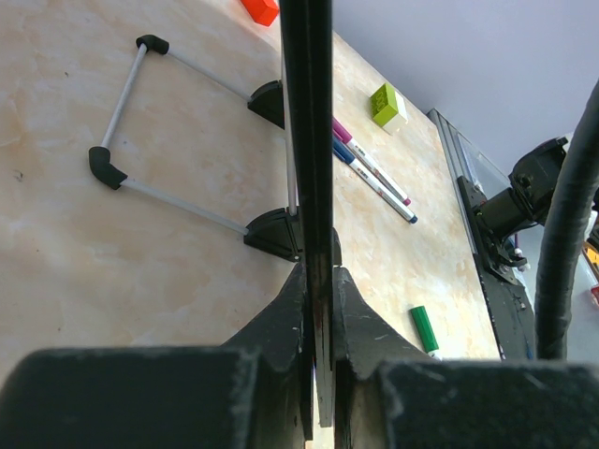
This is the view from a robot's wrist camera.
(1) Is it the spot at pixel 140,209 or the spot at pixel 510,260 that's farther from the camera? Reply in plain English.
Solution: From the camera's viewpoint, the farther of the spot at pixel 140,209 and the spot at pixel 510,260 is the spot at pixel 510,260.
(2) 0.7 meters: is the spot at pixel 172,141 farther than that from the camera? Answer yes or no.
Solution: no
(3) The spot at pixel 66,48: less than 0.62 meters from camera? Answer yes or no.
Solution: yes
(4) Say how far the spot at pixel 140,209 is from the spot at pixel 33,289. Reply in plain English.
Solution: A straight line from the spot at pixel 140,209 to the spot at pixel 33,289 would be 0.072 meters long.
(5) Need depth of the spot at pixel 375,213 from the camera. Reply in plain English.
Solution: Along the camera's viewing axis, the spot at pixel 375,213 is 0.412 meters out.
